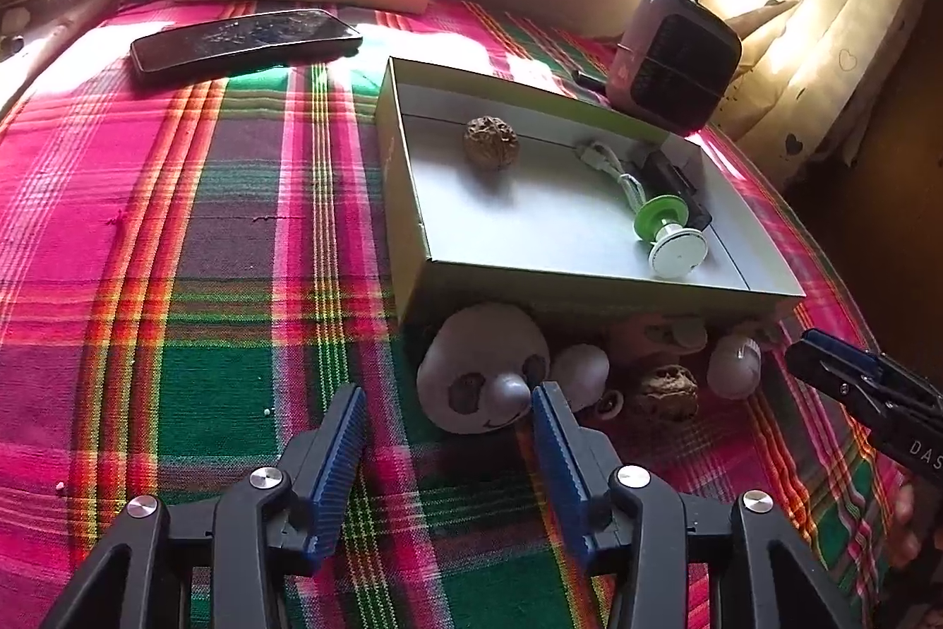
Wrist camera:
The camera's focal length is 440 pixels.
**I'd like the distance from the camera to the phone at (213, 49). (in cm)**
About 21.4 cm.

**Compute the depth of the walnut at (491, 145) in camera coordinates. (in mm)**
About 206 mm.

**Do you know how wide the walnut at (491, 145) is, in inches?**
About 1.1 in.

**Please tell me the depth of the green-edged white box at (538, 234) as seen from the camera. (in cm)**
About 20.1 cm.

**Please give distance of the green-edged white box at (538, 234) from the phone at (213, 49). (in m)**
About 0.225 m.

